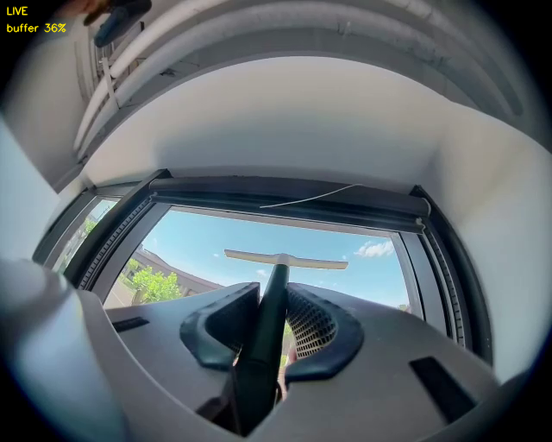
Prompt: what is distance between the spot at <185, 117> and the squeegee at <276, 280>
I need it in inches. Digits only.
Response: 18.2

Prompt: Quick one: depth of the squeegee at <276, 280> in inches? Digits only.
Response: 4.6

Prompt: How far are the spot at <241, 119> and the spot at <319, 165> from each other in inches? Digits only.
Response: 9.1

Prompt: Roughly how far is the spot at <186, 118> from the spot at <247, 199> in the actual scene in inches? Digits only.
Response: 12.3

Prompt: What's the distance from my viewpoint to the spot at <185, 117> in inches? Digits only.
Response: 10.8

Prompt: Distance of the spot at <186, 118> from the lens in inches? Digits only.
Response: 10.9

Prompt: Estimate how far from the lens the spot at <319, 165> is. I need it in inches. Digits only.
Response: 12.6

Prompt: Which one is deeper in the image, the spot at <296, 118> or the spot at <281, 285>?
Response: spot at <296, 118>

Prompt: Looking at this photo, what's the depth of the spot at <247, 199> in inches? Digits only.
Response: 11.0

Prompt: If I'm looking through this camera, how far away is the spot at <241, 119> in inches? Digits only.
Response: 10.7

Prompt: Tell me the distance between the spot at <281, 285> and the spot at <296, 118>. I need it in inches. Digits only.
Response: 12.7

